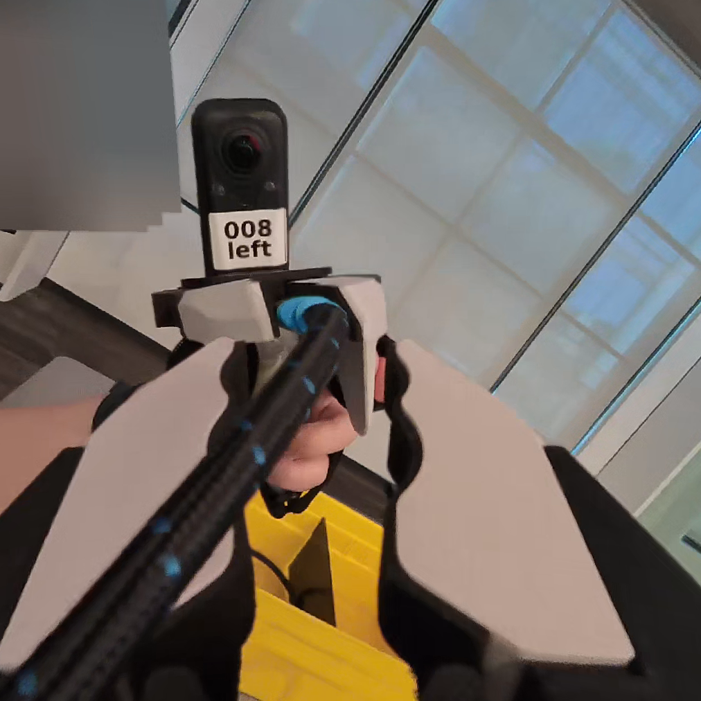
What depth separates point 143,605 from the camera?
0.061m

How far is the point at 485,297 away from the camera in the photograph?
326.2 centimetres

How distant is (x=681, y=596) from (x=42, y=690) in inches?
2.90

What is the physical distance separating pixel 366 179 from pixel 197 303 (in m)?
2.945

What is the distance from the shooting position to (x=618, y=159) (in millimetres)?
3151

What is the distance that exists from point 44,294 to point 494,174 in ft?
7.913

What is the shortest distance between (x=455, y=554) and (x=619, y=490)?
3777 millimetres

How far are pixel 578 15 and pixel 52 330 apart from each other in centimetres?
295.5

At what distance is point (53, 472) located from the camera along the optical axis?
8.6cm

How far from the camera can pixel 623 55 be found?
2995 millimetres

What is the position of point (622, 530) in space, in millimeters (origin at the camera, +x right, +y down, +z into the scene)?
(38, 25, 79)

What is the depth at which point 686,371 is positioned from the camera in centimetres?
347.1

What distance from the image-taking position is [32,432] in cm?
34.7

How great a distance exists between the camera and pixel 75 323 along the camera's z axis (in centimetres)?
264.5

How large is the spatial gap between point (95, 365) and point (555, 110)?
2.631m

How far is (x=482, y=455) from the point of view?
0.092 meters

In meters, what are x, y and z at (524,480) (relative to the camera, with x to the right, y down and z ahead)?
(0.027, 0.020, 0.087)

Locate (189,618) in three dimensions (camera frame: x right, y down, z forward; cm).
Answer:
(-2.0, 3.3, 6.5)
